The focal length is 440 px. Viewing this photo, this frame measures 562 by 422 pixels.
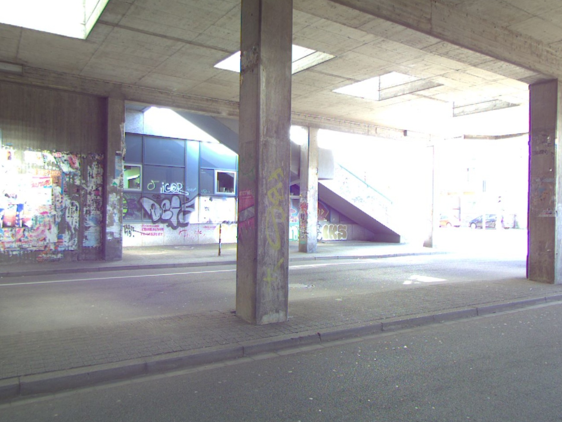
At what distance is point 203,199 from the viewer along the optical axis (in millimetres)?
17696

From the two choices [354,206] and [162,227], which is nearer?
[162,227]

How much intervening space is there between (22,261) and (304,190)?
929 cm

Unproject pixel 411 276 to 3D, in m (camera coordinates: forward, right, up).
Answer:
(10.08, 2.95, -1.43)

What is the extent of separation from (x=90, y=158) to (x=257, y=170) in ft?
27.5

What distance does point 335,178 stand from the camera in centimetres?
1914

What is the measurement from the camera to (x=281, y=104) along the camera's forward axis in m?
5.41

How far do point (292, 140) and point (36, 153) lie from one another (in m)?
8.67

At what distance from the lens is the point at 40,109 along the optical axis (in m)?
11.2

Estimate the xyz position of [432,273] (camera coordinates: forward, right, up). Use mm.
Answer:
(10654, 3589, -1428)

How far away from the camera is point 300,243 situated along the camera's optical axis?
52.9ft

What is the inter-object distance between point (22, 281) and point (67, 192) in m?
3.71

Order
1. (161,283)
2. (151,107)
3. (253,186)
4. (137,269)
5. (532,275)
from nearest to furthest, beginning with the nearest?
(253,186)
(161,283)
(532,275)
(137,269)
(151,107)

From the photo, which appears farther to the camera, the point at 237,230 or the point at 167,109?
the point at 167,109

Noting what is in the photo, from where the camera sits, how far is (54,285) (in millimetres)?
8109

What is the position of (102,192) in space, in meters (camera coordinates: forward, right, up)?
(11.97, -5.03, 0.50)

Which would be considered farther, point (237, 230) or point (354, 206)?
point (354, 206)

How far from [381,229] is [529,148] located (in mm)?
12800

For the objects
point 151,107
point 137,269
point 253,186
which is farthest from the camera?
point 151,107

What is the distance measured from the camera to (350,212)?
21190 mm

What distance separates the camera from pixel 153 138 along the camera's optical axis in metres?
16.4

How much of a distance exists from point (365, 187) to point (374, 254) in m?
4.56

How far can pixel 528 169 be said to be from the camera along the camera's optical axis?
9.61 m
